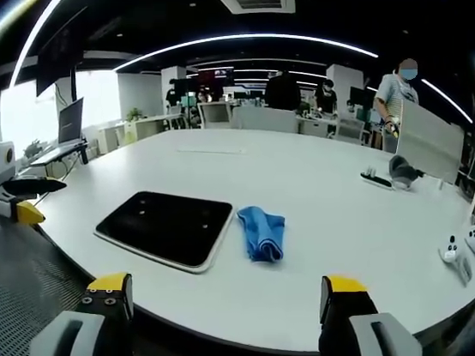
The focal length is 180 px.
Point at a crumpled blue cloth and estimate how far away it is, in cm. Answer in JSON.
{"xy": [263, 232], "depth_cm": 21.9}
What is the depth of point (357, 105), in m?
2.594
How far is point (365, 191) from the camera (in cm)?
36.1
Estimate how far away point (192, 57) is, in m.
4.548
